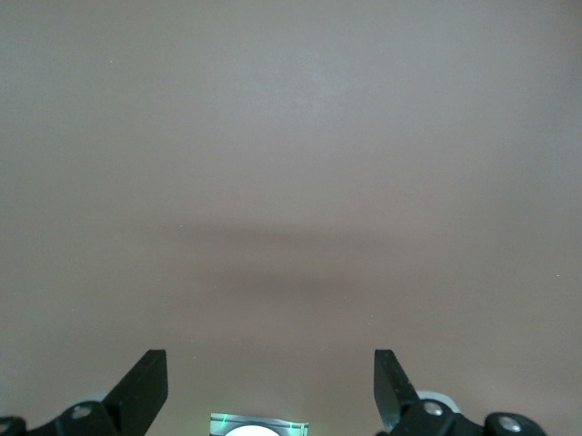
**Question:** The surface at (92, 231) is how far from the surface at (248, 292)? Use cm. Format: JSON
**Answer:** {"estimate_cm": 29.5}

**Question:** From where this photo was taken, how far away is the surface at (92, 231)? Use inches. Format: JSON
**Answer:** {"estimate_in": 24.2}

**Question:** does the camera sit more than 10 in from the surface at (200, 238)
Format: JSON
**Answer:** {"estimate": true}

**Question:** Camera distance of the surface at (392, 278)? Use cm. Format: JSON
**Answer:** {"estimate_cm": 62.9}

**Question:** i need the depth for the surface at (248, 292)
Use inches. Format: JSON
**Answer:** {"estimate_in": 25.1}

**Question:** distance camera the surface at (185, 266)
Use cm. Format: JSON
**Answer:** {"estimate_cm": 62.9}

